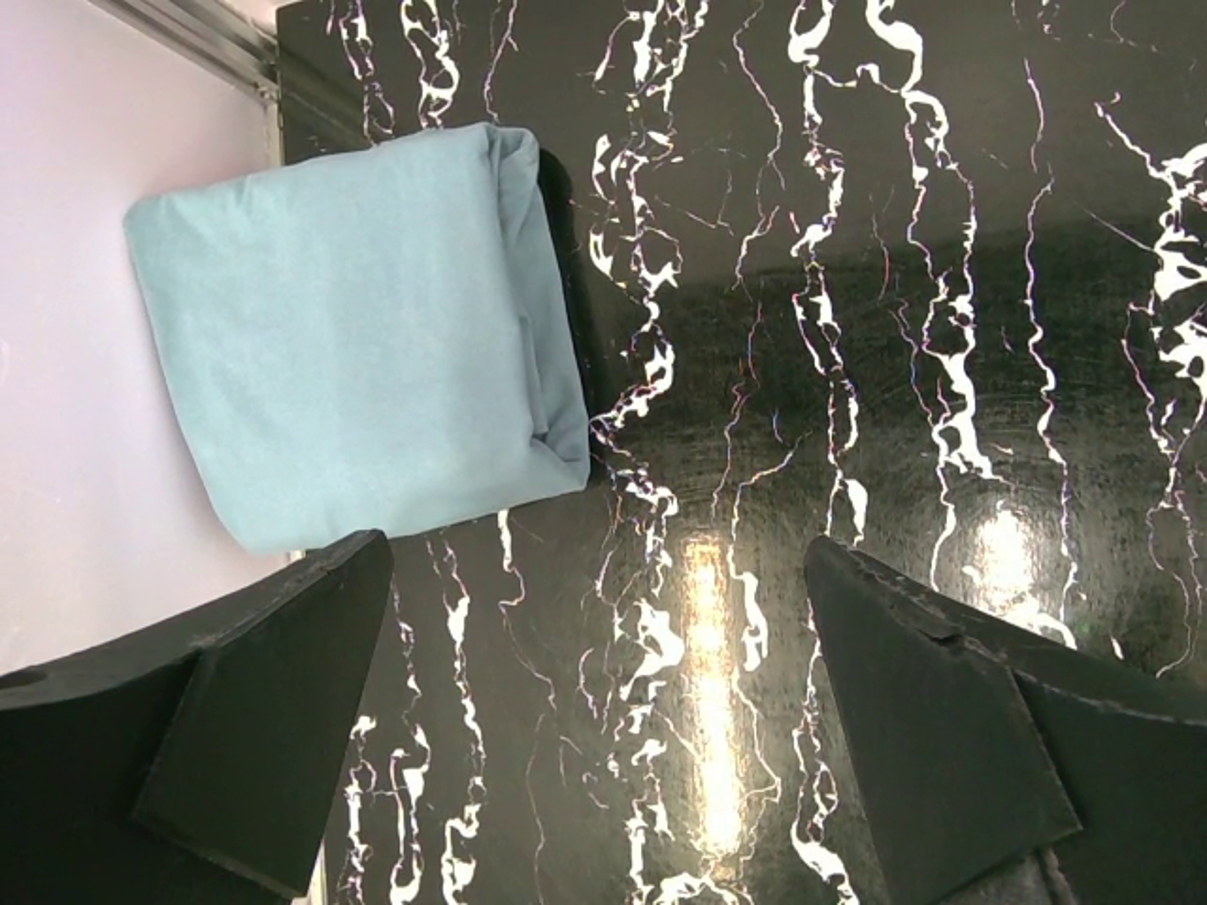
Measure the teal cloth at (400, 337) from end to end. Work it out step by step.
Real span: about 24.7 cm
Endpoints: (171, 393), (563, 298)
Apparent span = sqrt((563 - 171)^2 + (393 - 298)^2) = 403 px
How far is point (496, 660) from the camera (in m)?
0.441
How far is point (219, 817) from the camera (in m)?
0.087
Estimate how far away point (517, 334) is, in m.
0.359
